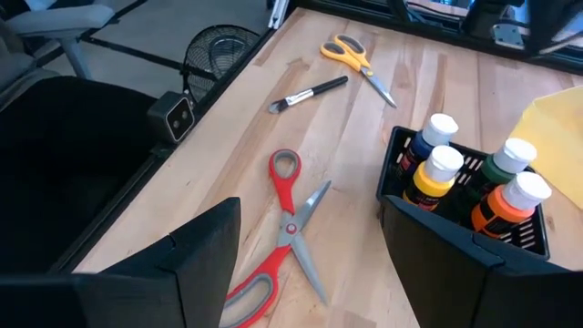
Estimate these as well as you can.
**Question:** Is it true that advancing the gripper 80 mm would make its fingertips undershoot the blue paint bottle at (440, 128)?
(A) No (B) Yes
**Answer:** B

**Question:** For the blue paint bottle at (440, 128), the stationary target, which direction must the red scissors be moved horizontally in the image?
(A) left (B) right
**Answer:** B

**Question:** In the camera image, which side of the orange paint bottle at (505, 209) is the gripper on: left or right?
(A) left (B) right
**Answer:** A

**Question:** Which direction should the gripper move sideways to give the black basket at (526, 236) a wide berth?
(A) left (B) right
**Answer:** A

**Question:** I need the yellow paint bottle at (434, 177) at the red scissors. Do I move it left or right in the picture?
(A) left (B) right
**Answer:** A

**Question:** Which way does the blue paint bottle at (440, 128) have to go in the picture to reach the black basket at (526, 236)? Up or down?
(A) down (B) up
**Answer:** A

